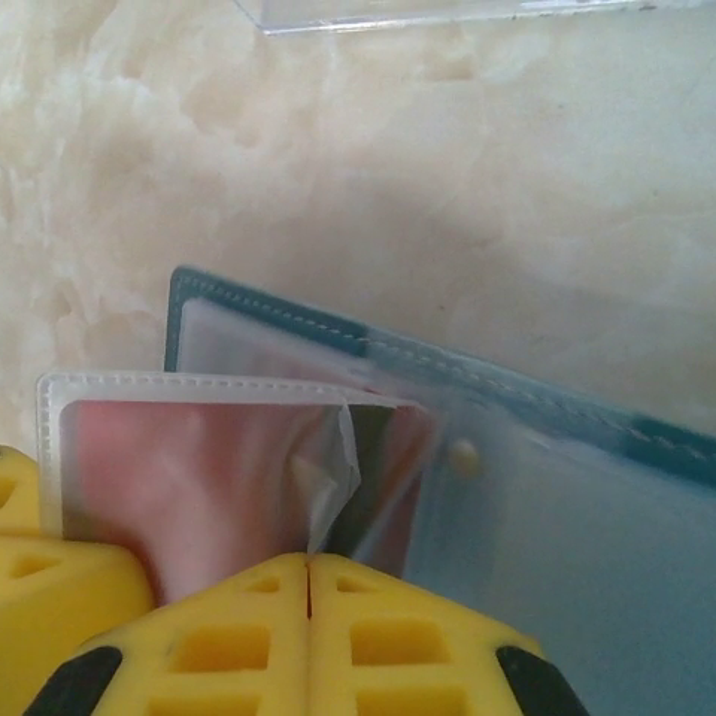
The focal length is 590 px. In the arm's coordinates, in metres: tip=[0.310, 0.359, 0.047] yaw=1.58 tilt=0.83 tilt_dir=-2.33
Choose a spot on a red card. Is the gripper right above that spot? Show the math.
Red card: pixel (197, 461)
Spot straight below the gripper: (376, 559)
Error right in the image: about -0.005 m
Error up in the image: about 0.021 m
Image right, in the arm's axes = (cos(yaw), sin(yaw)) = (cos(1.58), sin(1.58)) = (-0.009, 1.000)
Image up, in the arm's axes = (-sin(yaw), cos(yaw)) = (-1.000, -0.009)
Move = error right * image right + error up * image up = -0.005 * (-0.009, 1.000) + 0.021 * (-1.000, -0.009) = (-0.021, -0.005) m
Goal = tip + move = (0.310, 0.359) + (-0.021, -0.005) = (0.289, 0.354) m
Distance to move = sqrt((-0.021)^2 + (-0.005)^2) = 0.022 m
Lined up (within 0.02 m)? 0.022 >= 0.02, so no
